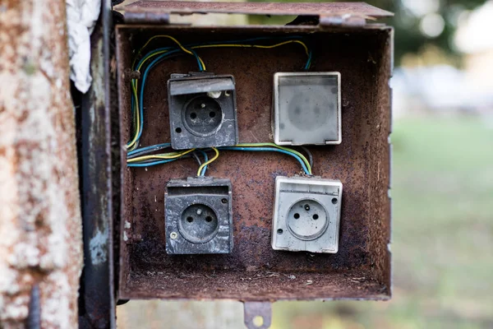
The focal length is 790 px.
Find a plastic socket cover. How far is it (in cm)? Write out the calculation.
Position in the image: (306, 215)
Endpoints: (303, 250), (310, 178)
Size in the image = √((310 - 303)² + (250 - 178)²) = 72 px
Physical size ≈ 7.6 cm
Distance = focal length × physical size / size in the image = 790 × 7.6 / 72 = 83.4 cm
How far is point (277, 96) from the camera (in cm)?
82.6
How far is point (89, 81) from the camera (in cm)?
72.1
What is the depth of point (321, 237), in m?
0.830
